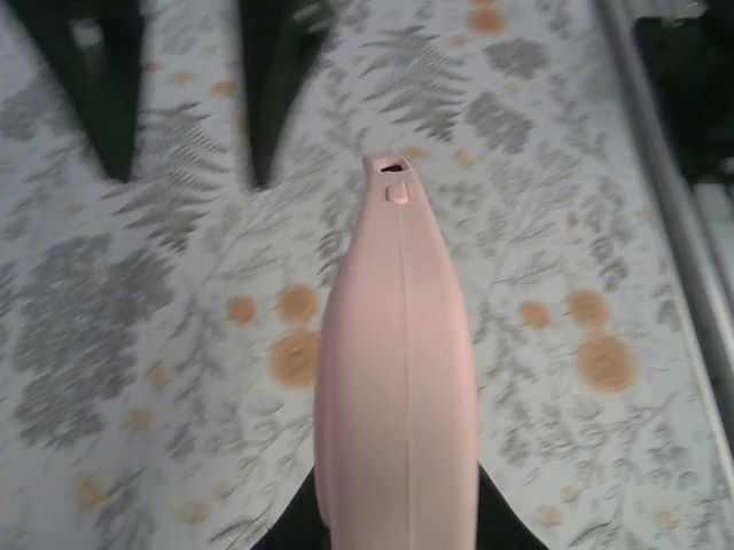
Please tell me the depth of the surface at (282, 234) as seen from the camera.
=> 37.6 cm
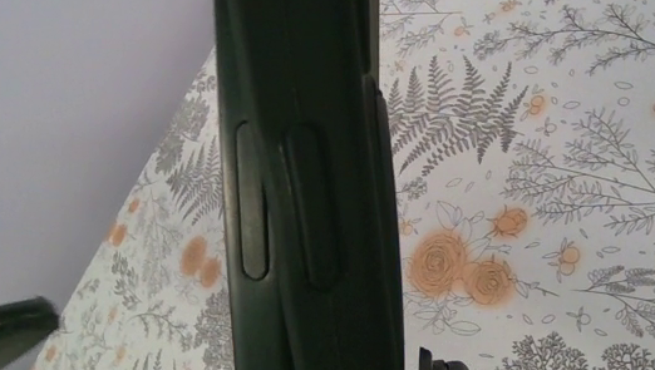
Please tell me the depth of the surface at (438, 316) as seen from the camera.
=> 33.1 cm
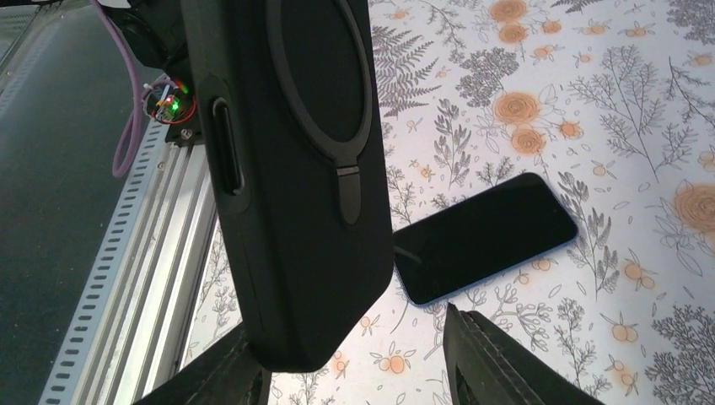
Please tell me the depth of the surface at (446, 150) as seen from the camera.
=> 36.0 cm
